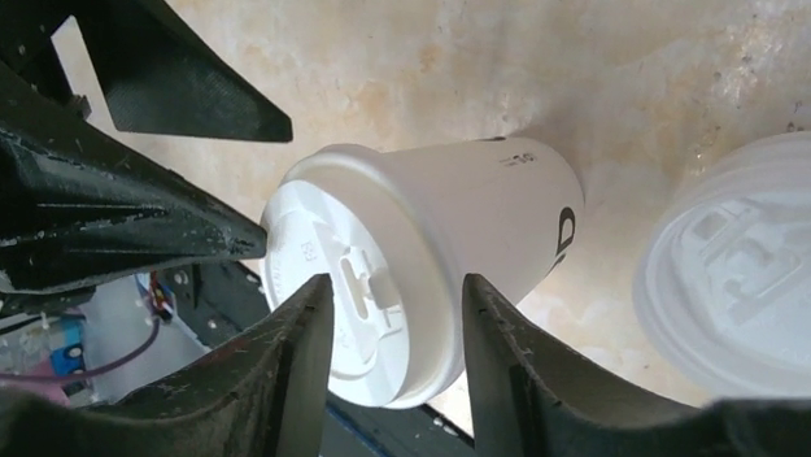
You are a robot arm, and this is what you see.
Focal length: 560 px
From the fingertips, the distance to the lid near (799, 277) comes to 12 cm.
